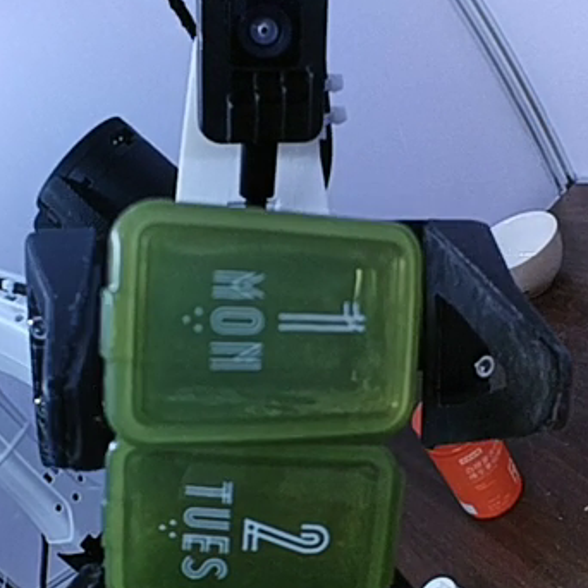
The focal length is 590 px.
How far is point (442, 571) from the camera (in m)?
0.391
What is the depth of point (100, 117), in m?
0.640
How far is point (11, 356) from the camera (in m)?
0.320
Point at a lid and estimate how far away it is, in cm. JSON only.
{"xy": [257, 325], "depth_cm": 7.3}
